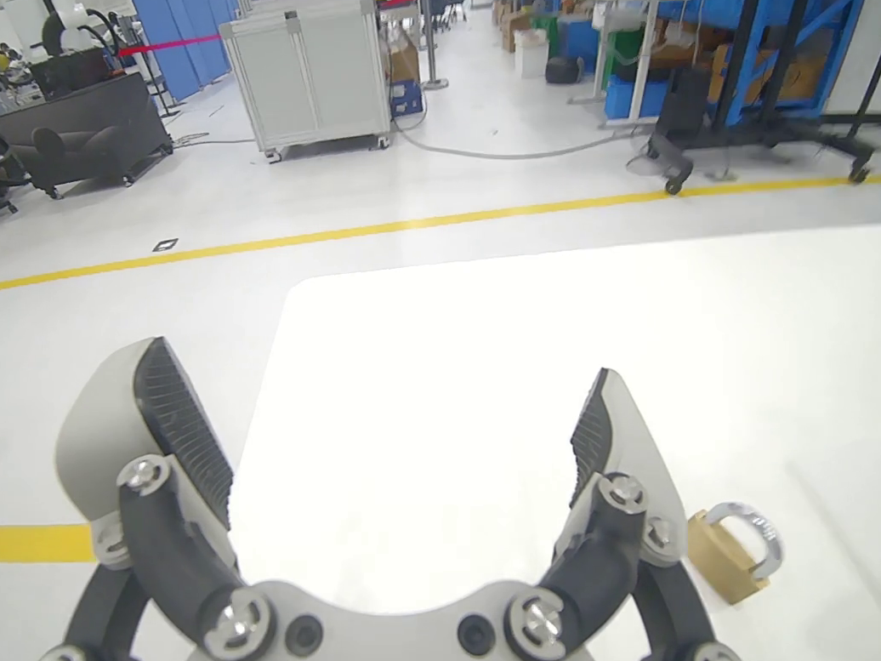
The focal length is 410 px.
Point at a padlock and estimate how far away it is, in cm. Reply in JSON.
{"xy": [726, 557], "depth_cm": 20.6}
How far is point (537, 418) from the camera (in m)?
0.314
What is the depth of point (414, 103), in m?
3.386
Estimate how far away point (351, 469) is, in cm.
30.5
